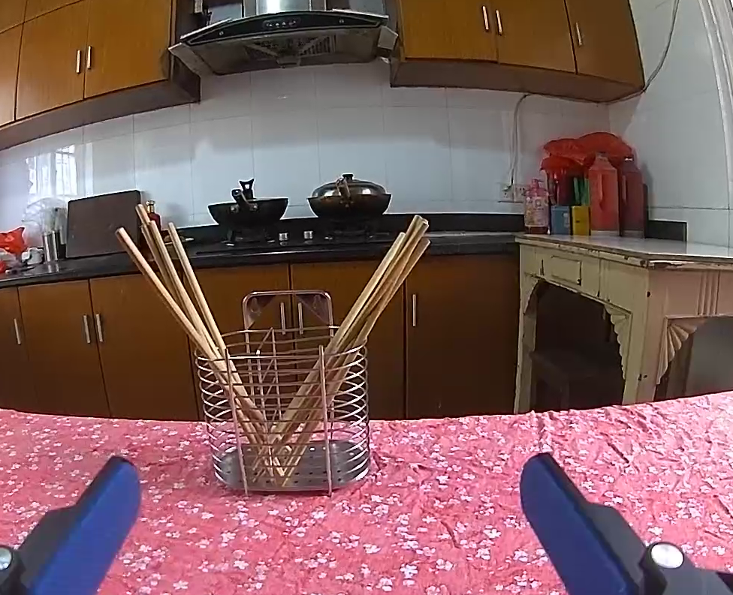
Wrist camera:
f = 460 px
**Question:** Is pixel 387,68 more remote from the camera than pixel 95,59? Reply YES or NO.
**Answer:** YES

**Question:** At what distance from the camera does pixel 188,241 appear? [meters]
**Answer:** 1.85 meters or so.

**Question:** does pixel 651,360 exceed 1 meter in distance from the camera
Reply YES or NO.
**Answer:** NO

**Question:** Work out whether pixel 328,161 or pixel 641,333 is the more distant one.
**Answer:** Looks like pixel 328,161.

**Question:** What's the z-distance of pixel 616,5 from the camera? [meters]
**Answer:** It's roughly 1.55 meters from the lens.

